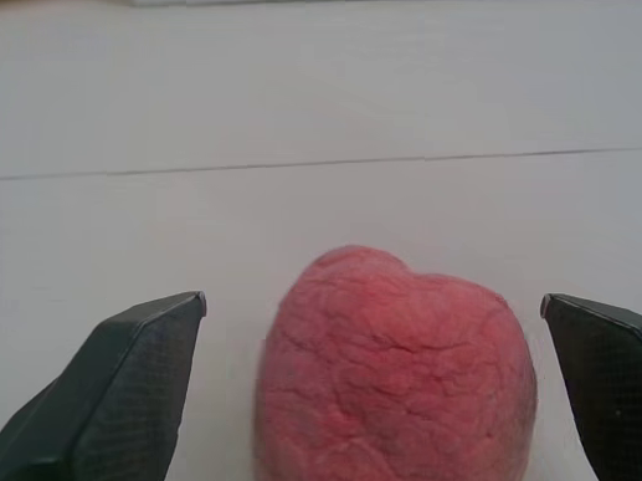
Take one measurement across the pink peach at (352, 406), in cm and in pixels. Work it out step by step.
Actual span ≈ 4.9 cm
Edges: (259, 375), (525, 463)
Span in pixels = √((525 - 259)² + (463 - 375)²) = 280 px
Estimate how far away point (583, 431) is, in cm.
7.8
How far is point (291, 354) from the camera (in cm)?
8.4
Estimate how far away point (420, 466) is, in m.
0.07
